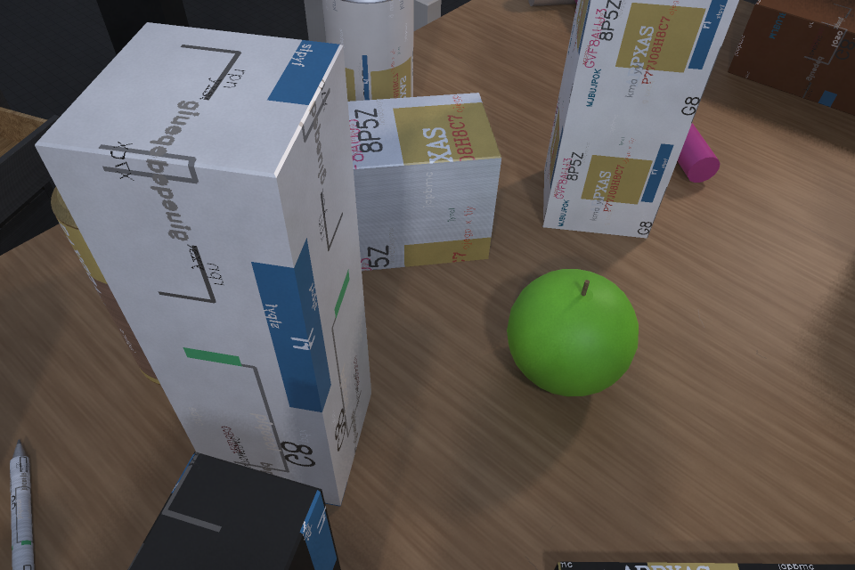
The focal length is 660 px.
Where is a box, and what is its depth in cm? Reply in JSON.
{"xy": [230, 238], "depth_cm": 19.7}
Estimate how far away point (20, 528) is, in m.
0.322
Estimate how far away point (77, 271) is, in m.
0.442
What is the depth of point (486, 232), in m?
0.436
